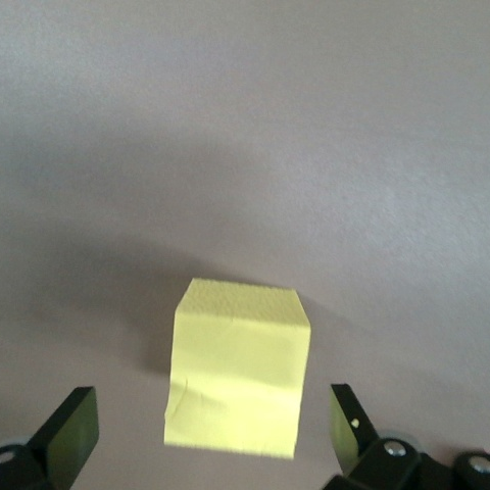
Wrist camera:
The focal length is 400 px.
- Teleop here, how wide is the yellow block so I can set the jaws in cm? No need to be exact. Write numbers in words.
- Six centimetres
